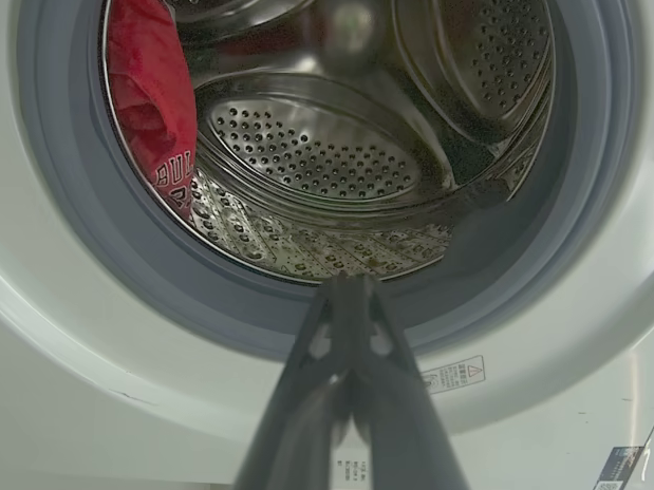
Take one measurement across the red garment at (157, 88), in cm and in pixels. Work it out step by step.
Real size ≈ 5.7 cm
Endpoints: (112, 99), (190, 81)
Apparent size = √((190 − 112)² + (99 − 81)²) = 80 px
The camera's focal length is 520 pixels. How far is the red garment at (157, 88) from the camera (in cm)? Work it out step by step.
Distance = focal length × real size ÷ apparent size = 520 × 5.7 ÷ 80 = 37.0 cm
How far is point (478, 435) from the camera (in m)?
0.40
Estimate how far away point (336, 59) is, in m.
0.64
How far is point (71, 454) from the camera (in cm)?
44.4
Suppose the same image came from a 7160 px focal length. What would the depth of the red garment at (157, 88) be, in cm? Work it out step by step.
Distance = focal length × real size ÷ apparent size = 7160 × 5.7 ÷ 80 = 510.1 cm
